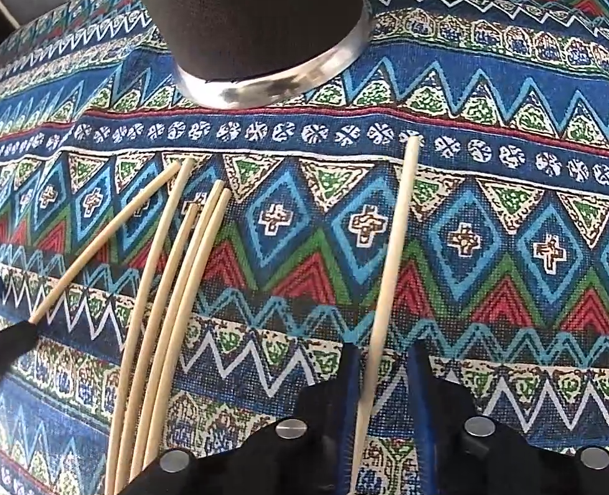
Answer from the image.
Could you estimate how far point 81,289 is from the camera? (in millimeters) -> 145 millimetres.
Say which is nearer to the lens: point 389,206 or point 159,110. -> Point 389,206.
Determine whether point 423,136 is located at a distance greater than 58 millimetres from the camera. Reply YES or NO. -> YES.
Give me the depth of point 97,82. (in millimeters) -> 200 millimetres.
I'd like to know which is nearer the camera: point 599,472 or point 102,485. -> Point 599,472.
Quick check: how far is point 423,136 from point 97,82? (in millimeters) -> 199 millimetres.
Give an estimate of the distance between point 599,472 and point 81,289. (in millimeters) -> 183 millimetres.
